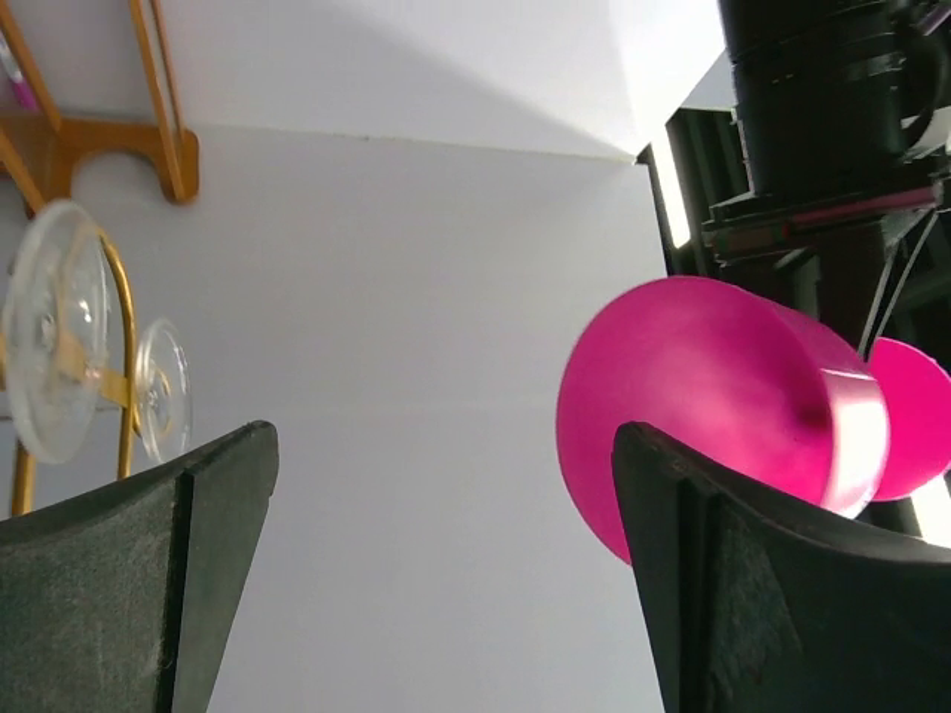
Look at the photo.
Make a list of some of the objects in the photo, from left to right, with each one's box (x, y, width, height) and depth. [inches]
wooden rack: [0, 0, 199, 214], 25.9 in
clear plastic disc: [1, 201, 107, 262], 6.2 in
pink plastic object: [10, 80, 29, 31], 22.7 in
clear plastic disc: [134, 319, 58, 144], 10.3 in
pink plastic object: [869, 339, 82, 162], 9.6 in

